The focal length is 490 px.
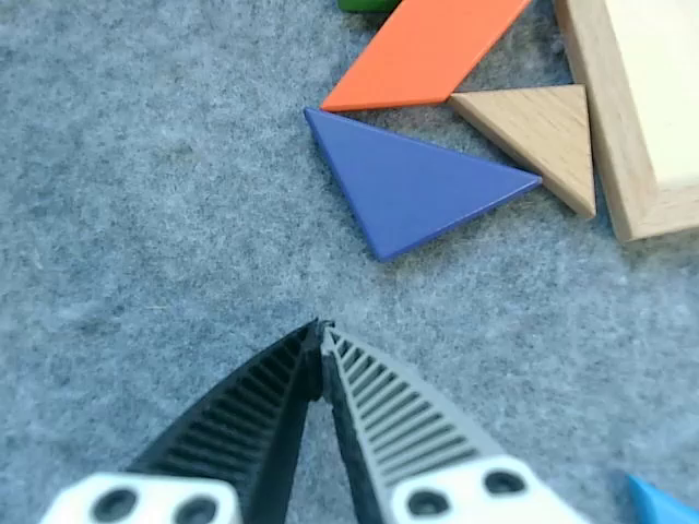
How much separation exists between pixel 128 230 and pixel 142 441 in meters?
0.06

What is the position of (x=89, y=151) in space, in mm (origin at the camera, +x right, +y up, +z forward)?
(-77, 33, 147)

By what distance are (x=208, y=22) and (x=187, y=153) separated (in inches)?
1.56

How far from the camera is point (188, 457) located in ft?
0.27

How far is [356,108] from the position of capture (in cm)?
13.2

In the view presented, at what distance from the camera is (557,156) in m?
0.12

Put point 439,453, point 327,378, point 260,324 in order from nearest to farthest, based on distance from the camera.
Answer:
1. point 439,453
2. point 327,378
3. point 260,324

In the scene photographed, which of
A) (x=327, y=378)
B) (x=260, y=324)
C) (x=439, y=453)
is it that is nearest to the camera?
(x=439, y=453)

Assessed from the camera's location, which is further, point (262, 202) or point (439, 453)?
point (262, 202)

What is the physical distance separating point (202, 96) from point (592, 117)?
107mm

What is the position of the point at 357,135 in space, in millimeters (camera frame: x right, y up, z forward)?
(2, 33, 129)

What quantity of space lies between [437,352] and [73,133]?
0.407 ft

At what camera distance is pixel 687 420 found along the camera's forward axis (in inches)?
4.83

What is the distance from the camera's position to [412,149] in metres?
0.13

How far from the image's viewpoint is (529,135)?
12.5cm

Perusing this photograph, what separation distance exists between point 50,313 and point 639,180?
163mm

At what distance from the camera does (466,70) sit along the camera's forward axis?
128 mm

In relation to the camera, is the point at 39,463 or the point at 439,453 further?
the point at 39,463

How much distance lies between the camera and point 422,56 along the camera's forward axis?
0.419ft

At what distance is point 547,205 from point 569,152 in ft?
0.05

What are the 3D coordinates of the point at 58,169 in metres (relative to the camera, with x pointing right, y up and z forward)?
(-0.087, 0.028, 0.148)

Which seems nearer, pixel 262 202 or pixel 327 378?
pixel 327 378

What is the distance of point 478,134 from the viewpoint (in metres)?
0.14
